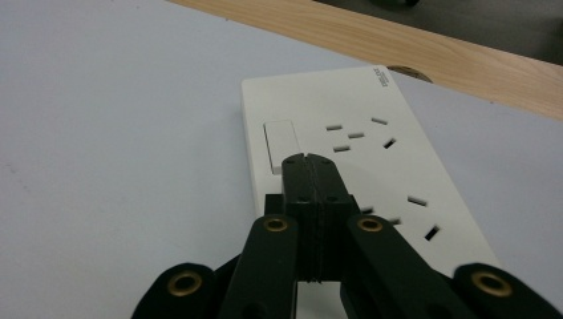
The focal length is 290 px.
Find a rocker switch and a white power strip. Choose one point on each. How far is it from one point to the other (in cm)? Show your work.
Rocker switch: pixel (280, 144), depth ≈ 13.3 cm
White power strip: pixel (345, 145), depth ≈ 13.2 cm
Offset across the image ≈ 3.0 cm
Depth offset = 13.3 - 13.2 = 0.1 cm
Total distance = √(offset across the image² + depth offset²) = √(3.0² + 0.1²) = 3.0 cm
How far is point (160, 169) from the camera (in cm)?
15.4
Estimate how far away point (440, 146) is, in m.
0.165
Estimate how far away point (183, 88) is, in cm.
18.9
